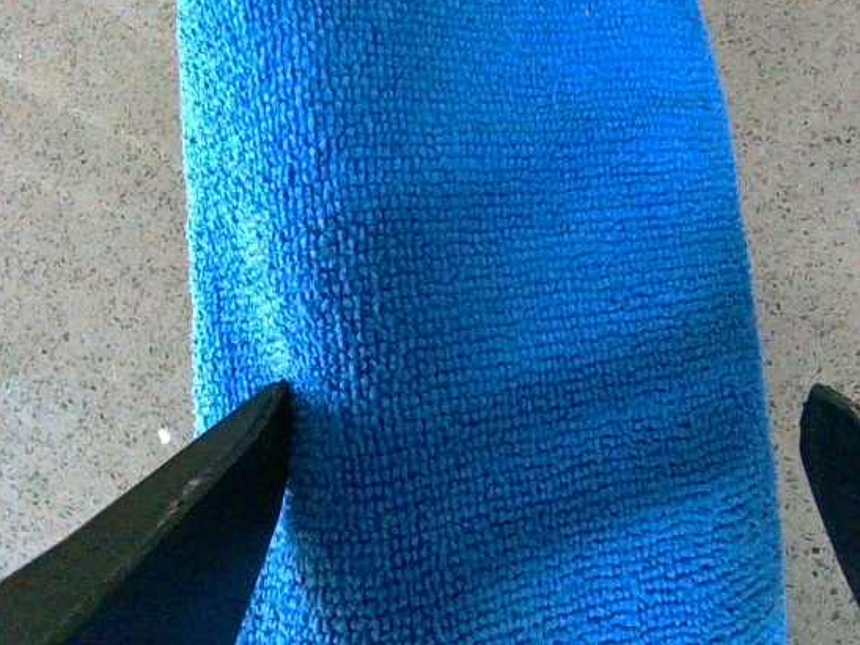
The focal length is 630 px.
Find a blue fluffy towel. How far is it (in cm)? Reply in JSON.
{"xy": [464, 228], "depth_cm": 10.2}
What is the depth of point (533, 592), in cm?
9.5
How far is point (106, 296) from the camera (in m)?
0.303
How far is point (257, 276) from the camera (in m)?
0.100
